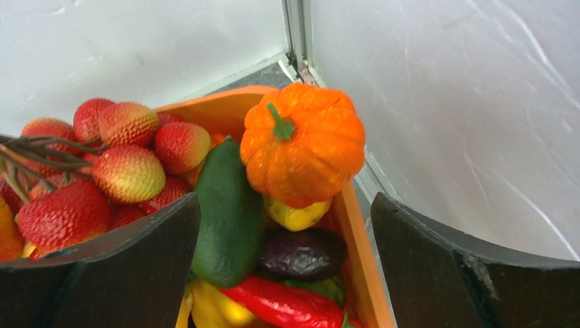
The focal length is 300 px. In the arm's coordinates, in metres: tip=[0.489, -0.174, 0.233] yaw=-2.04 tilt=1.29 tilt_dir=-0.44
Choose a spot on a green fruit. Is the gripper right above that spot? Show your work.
Green fruit: at (228, 211)
Spot straight below the gripper: (296, 228)
Error right in the picture ≈ -0.039 m
Error up in the picture ≈ 0.002 m
Picture right, in the arm's axes = (cos(yaw), sin(yaw)) = (cos(-2.04), sin(-2.04)) = (-0.452, -0.892)
Picture up, in the arm's axes = (-sin(yaw), cos(yaw)) = (0.892, -0.452)
Move = error right * picture right + error up * picture up = -0.039 * (-0.452, -0.892) + 0.002 * (0.892, -0.452) = (0.019, 0.034) m
Goal = tip + move = (0.489, -0.174) + (0.019, 0.034) = (0.508, -0.140) m
Distance to move = sqrt(0.019^2 + 0.034^2) = 0.039 m
Lined up (within 0.02 m)? 0.039 >= 0.02, so no
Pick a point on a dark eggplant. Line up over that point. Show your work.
Dark eggplant: at (301, 253)
Spot straight below the gripper: (296, 228)
Error right in the picture ≈ 0.003 m
Error up in the picture ≈ -0.017 m
Picture right, in the arm's axes = (cos(yaw), sin(yaw)) = (cos(-2.04), sin(-2.04)) = (-0.452, -0.892)
Picture up, in the arm's axes = (-sin(yaw), cos(yaw)) = (0.892, -0.452)
Move = error right * picture right + error up * picture up = 0.003 * (-0.452, -0.892) + (-0.017) * (0.892, -0.452) = (-0.017, 0.005) m
Goal = tip + move = (0.489, -0.174) + (-0.017, 0.005) = (0.472, -0.169) m
Distance to move = sqrt((-0.017)^2 + 0.005^2) = 0.018 m
Lined up already (within 0.02 m)? 0.018 < 0.02, so yes
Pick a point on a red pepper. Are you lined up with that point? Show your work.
Red pepper: at (288, 304)
Spot straight below the gripper: (296, 228)
Error right in the picture ≈ -0.006 m
Error up in the picture ≈ -0.051 m
Picture right, in the arm's axes = (cos(yaw), sin(yaw)) = (cos(-2.04), sin(-2.04)) = (-0.452, -0.892)
Picture up, in the arm's axes = (-sin(yaw), cos(yaw)) = (0.892, -0.452)
Move = error right * picture right + error up * picture up = -0.006 * (-0.452, -0.892) + (-0.051) * (0.892, -0.452) = (-0.043, 0.028) m
Goal = tip + move = (0.489, -0.174) + (-0.043, 0.028) = (0.446, -0.146) m
Distance to move = sqrt((-0.043)^2 + 0.028^2) = 0.051 m
Lined up (within 0.02 m)? 0.051 >= 0.02, so no
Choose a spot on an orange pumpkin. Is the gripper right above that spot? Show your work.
Orange pumpkin: at (305, 154)
Spot straight below the gripper: (296, 228)
Error right in the picture ≈ 0.011 m
Error up in the picture ≈ 0.026 m
Picture right, in the arm's axes = (cos(yaw), sin(yaw)) = (cos(-2.04), sin(-2.04)) = (-0.452, -0.892)
Picture up, in the arm's axes = (-sin(yaw), cos(yaw)) = (0.892, -0.452)
Move = error right * picture right + error up * picture up = 0.011 * (-0.452, -0.892) + 0.026 * (0.892, -0.452) = (0.018, -0.022) m
Goal = tip + move = (0.489, -0.174) + (0.018, -0.022) = (0.507, -0.196) m
Distance to move = sqrt(0.018^2 + (-0.022)^2) = 0.028 m
Lined up (within 0.02 m)? 0.028 >= 0.02, so no
